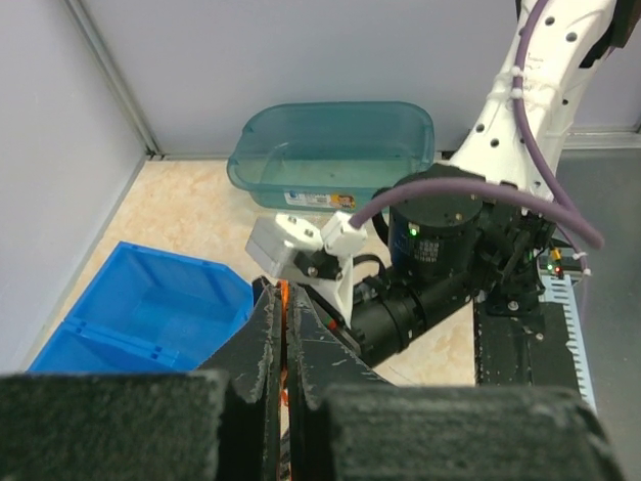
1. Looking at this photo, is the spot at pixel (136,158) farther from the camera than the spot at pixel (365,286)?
Yes.
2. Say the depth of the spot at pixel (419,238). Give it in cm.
Roughly 28.2 centimeters.
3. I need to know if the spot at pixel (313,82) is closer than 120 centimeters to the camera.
Yes.
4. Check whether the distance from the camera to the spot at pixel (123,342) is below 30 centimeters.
No.
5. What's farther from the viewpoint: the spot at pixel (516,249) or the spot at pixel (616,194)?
My answer is the spot at pixel (616,194).
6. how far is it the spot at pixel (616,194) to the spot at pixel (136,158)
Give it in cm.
About 96.7 centimeters apart.
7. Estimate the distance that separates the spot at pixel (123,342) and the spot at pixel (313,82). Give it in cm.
Close to 58.9 centimeters.
